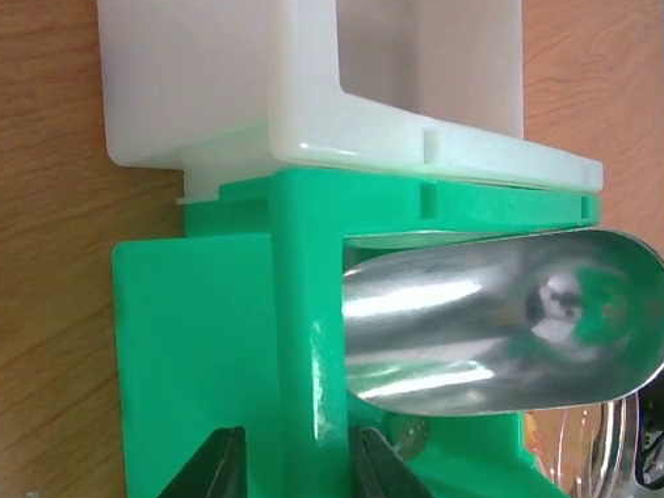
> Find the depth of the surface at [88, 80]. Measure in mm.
126 mm.
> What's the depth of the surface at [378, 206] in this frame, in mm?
86 mm.
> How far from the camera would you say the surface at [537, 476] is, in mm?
206 mm.
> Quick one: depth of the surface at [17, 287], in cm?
11.3 cm.
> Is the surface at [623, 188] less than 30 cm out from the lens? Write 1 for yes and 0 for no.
0
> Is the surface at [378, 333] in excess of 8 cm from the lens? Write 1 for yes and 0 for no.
1
